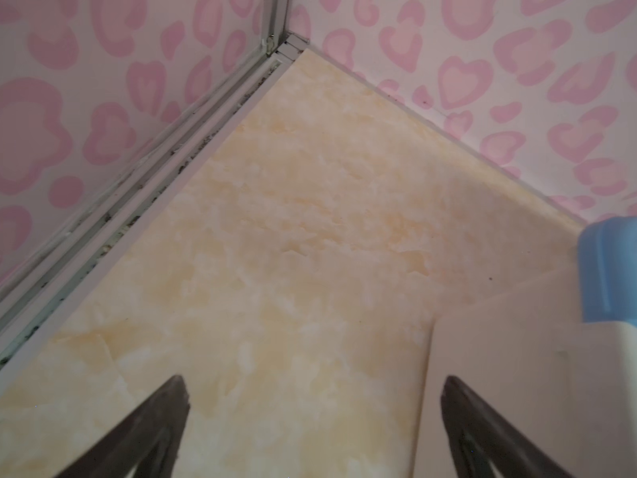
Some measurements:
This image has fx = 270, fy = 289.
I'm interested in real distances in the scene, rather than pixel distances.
**What's the as-the-crow-flies distance from pixel 405,33 to pixel 593,136? Answer in a sentence.**
The distance separating pixel 405,33 and pixel 593,136 is roughly 0.294 m.

**Less than 0.2 m from the camera: is that where pixel 219,56 is? True or false?**
false

**depth from camera for pixel 405,33
Answer in a sentence.**
The camera depth at pixel 405,33 is 0.383 m.

**How far from the camera would you say pixel 393,430 is? Answer in a sentence.**
The camera depth at pixel 393,430 is 0.248 m.

